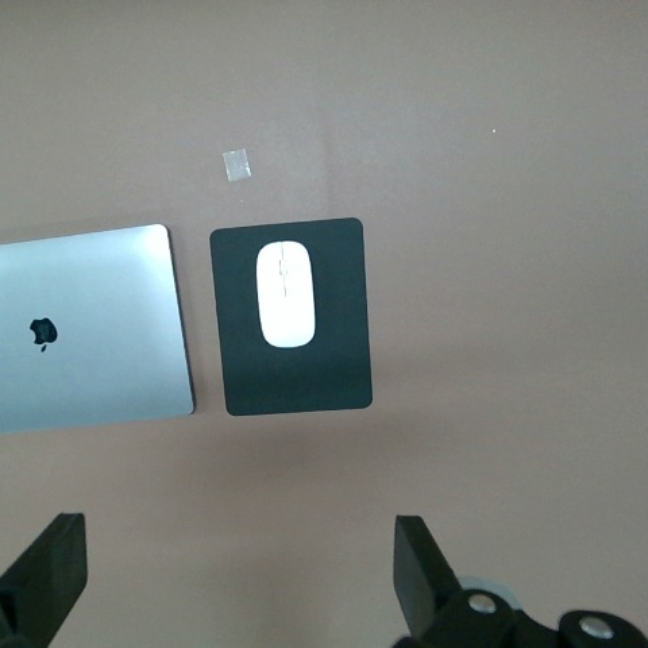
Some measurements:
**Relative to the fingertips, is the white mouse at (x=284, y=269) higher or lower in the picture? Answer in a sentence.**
In the picture, the white mouse at (x=284, y=269) appears higher than the fingertips.

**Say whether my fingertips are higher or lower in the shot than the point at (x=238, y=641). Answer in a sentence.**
The fingertips are higher in the shot.

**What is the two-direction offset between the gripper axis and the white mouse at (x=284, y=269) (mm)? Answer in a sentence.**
The alignment correction needed for the white mouse at (x=284, y=269) in the gripper frame is 20 millimeters right and 92 millimeters up.

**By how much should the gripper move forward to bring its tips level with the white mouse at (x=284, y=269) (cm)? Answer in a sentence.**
Counting only the direction the gripper points, the white mouse at (x=284, y=269) is ahead of the jaw tips by 40.7 centimeters.

